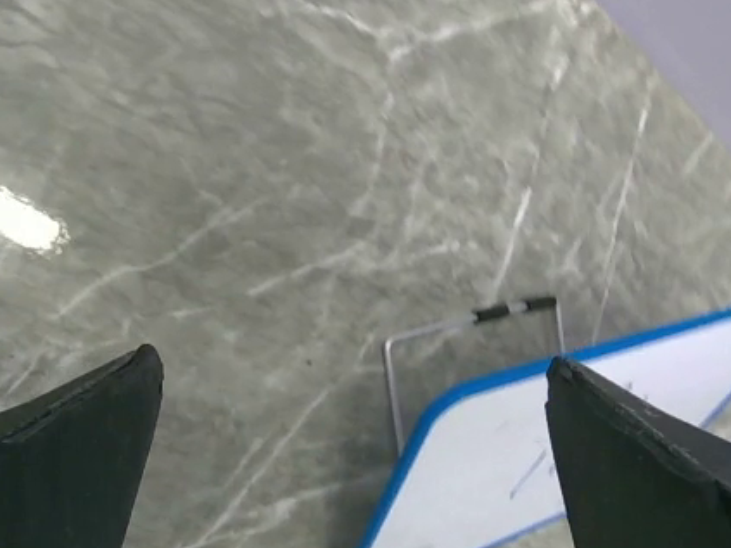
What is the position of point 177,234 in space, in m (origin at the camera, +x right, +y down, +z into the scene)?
(-0.103, -0.022, 0.372)

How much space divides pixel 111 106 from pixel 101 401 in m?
0.276

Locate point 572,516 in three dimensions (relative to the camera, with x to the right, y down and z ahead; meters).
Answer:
(0.040, 0.046, 0.127)

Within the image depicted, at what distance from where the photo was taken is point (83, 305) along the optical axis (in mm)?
348

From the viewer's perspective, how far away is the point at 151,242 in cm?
36.5

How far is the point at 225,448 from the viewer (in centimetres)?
38.6

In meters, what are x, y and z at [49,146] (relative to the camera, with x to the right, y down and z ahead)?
(-0.158, -0.064, 0.340)

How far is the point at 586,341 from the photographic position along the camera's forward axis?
1.739 feet

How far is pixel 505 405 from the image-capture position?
0.295 m

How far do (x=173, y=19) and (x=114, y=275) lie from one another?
0.142 m

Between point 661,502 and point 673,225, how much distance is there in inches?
21.56

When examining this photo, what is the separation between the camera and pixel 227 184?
386mm

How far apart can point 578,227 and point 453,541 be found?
257 millimetres

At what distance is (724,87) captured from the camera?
22.04 inches

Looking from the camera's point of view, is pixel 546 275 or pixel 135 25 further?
pixel 546 275

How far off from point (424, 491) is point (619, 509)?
232mm

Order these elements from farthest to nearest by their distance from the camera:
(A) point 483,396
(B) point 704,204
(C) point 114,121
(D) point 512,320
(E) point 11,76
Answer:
(B) point 704,204 → (D) point 512,320 → (C) point 114,121 → (E) point 11,76 → (A) point 483,396

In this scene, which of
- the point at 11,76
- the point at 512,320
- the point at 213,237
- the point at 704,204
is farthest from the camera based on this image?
the point at 704,204

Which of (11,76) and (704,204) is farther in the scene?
(704,204)

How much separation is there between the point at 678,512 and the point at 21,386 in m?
0.327

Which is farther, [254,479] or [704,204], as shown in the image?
[704,204]

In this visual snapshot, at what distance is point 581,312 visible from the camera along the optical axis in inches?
20.73

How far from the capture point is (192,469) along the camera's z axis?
376 mm
